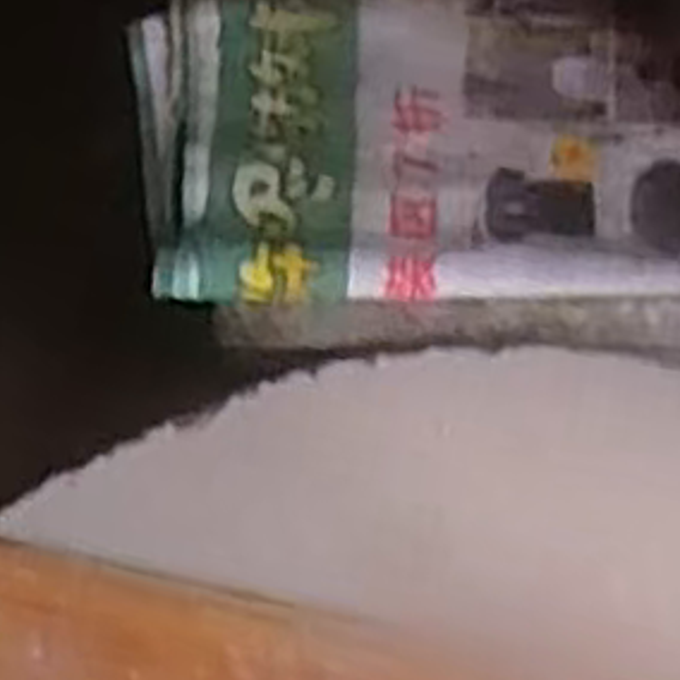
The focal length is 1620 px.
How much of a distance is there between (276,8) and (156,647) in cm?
20.1

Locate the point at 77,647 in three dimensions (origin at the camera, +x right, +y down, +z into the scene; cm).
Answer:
(-7.4, 8.7, 46.7)

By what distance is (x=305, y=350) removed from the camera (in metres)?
0.50

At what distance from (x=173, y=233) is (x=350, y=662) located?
0.460ft

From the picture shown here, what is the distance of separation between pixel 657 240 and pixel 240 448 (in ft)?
0.47

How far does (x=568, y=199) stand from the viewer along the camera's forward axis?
0.50 metres

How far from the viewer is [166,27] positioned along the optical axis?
51.5cm

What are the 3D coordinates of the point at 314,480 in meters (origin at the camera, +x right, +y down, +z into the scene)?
(-0.008, 0.042, 0.491)

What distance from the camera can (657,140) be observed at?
49.9 cm

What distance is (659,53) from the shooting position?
0.50 meters

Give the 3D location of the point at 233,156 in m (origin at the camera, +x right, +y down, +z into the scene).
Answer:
(-0.033, -0.057, 0.503)

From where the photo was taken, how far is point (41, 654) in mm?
467

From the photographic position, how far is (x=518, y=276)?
49.3 cm

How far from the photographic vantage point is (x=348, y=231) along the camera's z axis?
492mm

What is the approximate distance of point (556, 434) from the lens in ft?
1.61

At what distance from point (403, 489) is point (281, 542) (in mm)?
40

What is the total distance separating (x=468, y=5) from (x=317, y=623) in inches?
7.68

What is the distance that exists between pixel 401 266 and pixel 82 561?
12.7 centimetres
